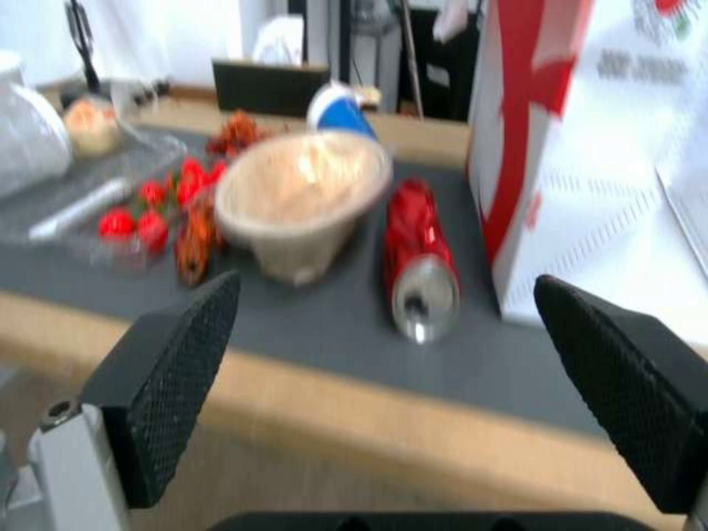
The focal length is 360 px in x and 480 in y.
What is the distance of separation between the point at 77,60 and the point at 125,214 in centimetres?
82.1

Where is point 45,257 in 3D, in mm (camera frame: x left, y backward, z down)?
(314, -360, -6)

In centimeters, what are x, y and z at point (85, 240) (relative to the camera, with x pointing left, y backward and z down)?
(27.0, -35.5, -1.8)

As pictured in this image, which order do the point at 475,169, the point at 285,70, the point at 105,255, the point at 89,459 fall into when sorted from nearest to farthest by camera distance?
the point at 89,459, the point at 105,255, the point at 475,169, the point at 285,70

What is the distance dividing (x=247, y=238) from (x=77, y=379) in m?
0.157

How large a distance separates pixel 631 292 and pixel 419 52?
2.654 metres

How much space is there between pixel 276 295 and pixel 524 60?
26.1 centimetres

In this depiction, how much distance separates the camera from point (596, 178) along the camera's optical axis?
0.863ft

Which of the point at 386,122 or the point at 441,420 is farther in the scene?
the point at 386,122

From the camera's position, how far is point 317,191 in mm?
425

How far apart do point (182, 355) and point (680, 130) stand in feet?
1.060

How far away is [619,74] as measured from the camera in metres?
0.237

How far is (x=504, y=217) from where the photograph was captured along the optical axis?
31.8 centimetres

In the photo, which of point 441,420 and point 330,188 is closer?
point 441,420

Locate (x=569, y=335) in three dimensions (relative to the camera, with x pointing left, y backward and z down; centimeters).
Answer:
(-6.3, -10.4, 1.5)

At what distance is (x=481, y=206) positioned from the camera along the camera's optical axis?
0.380m

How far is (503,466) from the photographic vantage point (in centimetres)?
22.1

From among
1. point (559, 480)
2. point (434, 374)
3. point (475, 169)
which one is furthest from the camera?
point (475, 169)

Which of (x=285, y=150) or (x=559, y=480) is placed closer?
(x=559, y=480)

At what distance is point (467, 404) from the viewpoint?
253 mm

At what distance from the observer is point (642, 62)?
23.4cm

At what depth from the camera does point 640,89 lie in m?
0.239
